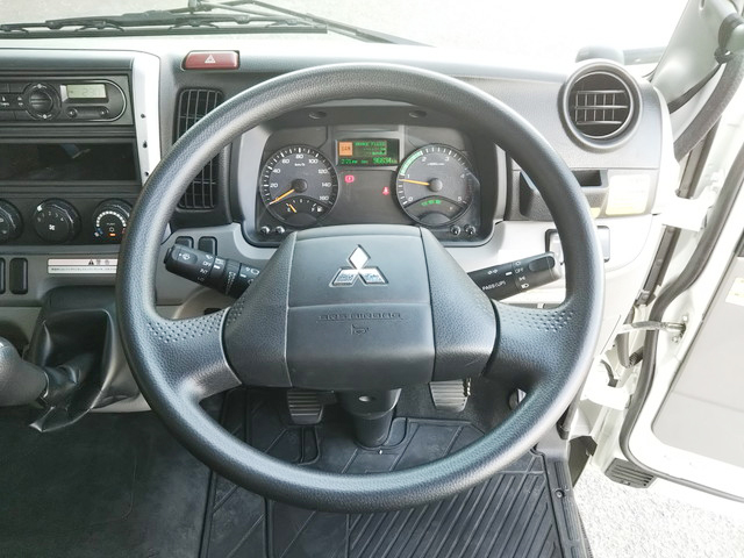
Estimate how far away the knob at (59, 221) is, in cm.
69.7
